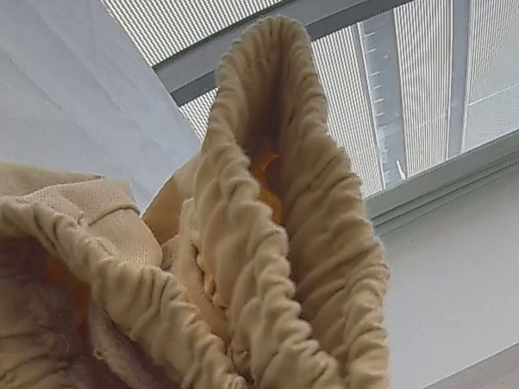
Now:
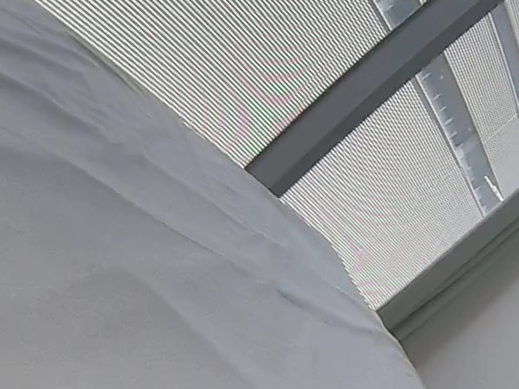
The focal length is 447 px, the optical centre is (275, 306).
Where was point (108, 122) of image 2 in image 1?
out of view
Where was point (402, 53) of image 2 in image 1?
out of view
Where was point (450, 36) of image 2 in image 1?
out of view
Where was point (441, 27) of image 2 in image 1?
out of view
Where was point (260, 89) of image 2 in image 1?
out of view
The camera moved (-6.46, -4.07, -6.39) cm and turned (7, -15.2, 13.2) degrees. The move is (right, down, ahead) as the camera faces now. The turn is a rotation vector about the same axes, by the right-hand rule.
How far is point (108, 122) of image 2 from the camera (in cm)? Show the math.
Match in image 1: out of view, so can't triangulate
Depth by eye: about 59.1 cm
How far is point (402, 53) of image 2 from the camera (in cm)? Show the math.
Match in image 1: out of view, so can't triangulate
Depth by eye: about 126.4 cm
